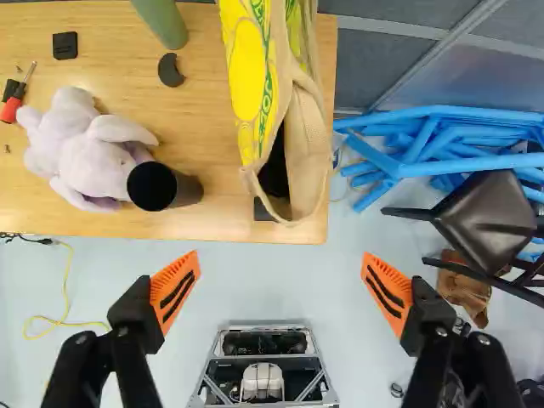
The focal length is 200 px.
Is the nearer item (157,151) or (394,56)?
(157,151)

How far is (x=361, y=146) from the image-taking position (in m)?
0.99

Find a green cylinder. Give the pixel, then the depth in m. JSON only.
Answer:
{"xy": [161, 21], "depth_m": 0.414}

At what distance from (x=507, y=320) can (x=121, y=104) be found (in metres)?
2.35

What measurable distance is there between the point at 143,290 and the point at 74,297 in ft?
5.40

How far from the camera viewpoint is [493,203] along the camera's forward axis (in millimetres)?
844

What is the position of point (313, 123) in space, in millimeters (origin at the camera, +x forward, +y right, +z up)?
(258, 43, 113)

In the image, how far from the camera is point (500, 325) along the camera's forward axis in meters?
1.33

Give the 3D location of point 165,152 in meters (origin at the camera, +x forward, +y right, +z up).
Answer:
(0.513, -0.288, 0.152)

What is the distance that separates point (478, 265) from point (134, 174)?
126.1cm

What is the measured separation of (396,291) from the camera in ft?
0.33

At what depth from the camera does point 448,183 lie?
1199mm

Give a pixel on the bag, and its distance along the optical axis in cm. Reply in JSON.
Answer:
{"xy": [294, 144], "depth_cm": 26.9}

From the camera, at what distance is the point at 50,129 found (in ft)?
1.24

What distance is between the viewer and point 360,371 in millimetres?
1288

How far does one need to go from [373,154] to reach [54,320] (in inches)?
80.13

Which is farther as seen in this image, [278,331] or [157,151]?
[278,331]

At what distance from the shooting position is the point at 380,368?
1.30 metres

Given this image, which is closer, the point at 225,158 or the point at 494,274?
the point at 225,158
